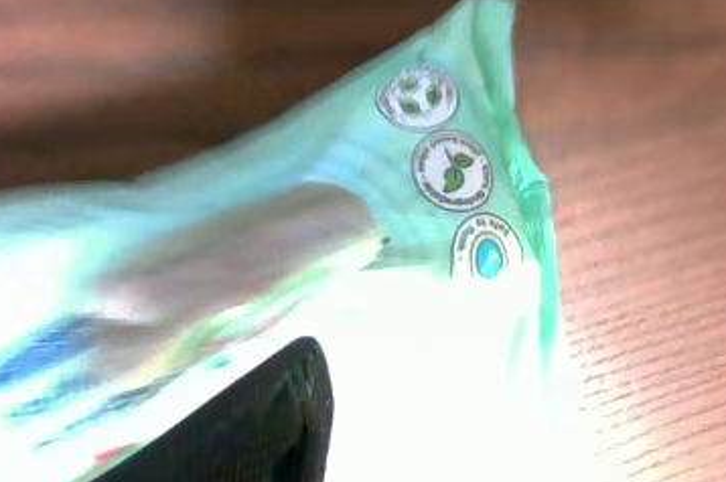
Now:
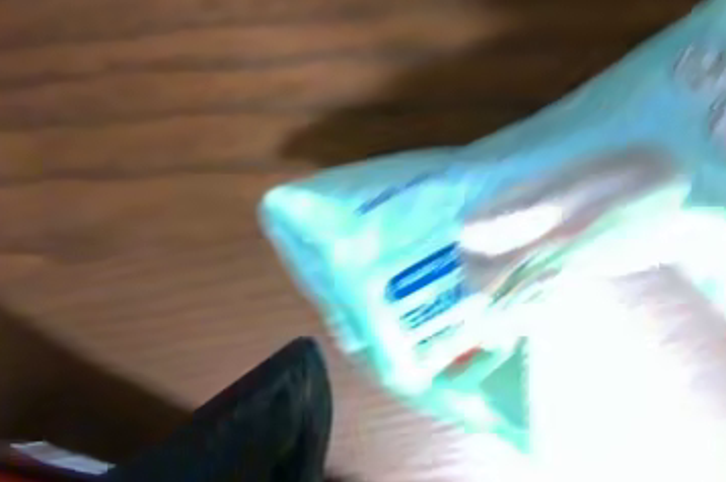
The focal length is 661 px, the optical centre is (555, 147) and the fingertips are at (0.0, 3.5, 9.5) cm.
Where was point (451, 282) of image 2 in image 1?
[77, 368]
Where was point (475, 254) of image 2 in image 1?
[113, 325]
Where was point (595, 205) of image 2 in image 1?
[269, 263]
